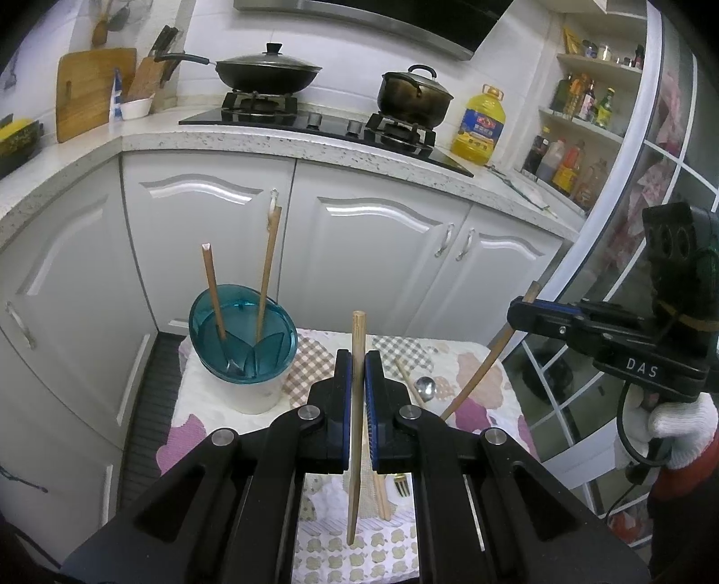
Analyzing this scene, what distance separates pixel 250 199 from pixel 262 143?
0.143m

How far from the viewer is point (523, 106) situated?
2.910ft

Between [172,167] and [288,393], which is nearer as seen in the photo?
[288,393]

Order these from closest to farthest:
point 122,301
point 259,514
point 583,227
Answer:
point 259,514 → point 122,301 → point 583,227

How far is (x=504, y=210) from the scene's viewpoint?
2.079ft

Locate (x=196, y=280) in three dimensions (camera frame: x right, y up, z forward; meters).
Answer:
(-0.457, 0.039, 0.701)

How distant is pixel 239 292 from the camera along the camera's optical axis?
1.046 feet

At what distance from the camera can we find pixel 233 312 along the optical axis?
322mm

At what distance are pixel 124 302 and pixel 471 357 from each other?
2.947 ft

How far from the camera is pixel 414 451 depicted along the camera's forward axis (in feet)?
0.223

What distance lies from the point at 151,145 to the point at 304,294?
0.577 metres

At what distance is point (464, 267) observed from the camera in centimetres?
79.0

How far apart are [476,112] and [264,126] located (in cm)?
81.7

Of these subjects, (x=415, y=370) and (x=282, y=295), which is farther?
(x=282, y=295)

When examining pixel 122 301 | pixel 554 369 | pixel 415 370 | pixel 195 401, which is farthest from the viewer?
pixel 554 369

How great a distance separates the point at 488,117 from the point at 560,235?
52.7cm

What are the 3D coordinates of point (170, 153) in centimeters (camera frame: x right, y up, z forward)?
(-40.6, 30.7, 45.1)

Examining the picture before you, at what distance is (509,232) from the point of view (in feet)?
2.349

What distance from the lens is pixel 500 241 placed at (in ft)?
2.425

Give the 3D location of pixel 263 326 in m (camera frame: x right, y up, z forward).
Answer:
(-0.116, -0.042, 0.335)

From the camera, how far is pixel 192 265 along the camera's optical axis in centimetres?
66.6

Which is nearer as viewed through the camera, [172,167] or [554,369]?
[172,167]

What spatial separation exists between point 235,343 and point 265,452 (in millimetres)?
271
